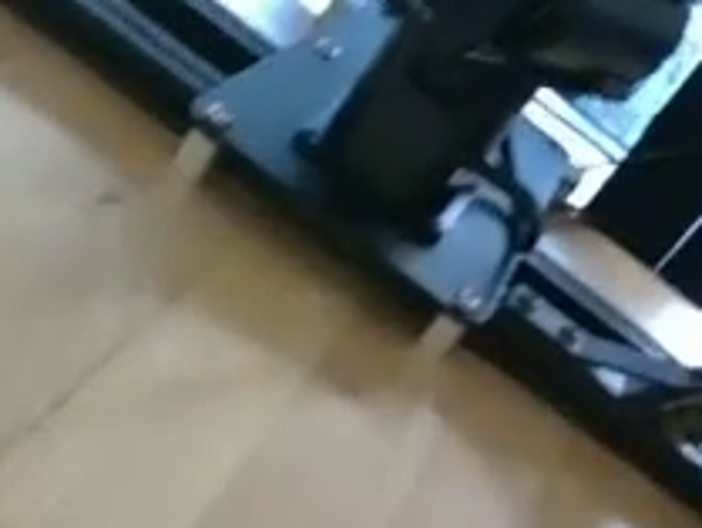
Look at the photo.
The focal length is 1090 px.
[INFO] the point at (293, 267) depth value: 40.8 cm
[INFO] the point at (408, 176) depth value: 41.6 cm
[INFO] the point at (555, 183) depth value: 52.7 cm
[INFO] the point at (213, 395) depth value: 33.7 cm
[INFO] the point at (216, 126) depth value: 40.5 cm
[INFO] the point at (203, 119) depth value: 40.5 cm
